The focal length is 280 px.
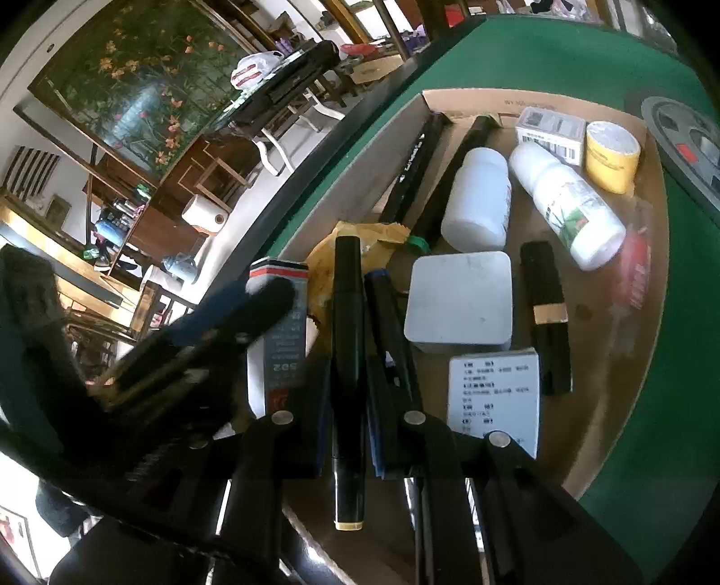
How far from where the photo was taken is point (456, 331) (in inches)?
4.30

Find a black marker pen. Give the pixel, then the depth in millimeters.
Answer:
(348, 342), 114 millimeters

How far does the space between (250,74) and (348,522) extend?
6.089ft

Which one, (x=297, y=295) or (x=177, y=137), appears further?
(x=177, y=137)

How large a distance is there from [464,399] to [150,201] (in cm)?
258.4

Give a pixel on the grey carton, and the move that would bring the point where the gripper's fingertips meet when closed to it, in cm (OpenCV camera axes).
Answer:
(281, 351), offset (-3.6, -0.6, 2.0)

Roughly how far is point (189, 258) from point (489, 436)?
2444 mm

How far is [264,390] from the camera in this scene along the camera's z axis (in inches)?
5.57

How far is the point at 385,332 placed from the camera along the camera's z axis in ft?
0.402

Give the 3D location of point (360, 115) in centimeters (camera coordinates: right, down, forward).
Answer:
(1.9, -22.7, 29.6)

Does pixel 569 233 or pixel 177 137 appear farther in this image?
pixel 177 137

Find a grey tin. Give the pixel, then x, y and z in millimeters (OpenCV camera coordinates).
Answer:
(459,302), at (49, 2, 114)

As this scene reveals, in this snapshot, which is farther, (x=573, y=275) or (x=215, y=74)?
(x=215, y=74)

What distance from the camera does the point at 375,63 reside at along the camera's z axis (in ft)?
5.304

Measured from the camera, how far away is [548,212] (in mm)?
109

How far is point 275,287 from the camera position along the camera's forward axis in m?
0.135

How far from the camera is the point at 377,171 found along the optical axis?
0.204 m

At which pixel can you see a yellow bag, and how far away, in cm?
(324, 266), 16.5 cm

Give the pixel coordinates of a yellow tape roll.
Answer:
[612, 155]

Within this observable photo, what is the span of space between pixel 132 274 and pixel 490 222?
111.50 inches

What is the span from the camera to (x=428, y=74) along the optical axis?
269 millimetres

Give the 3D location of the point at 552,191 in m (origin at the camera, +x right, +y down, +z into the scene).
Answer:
(0.104, -0.053, 0.104)
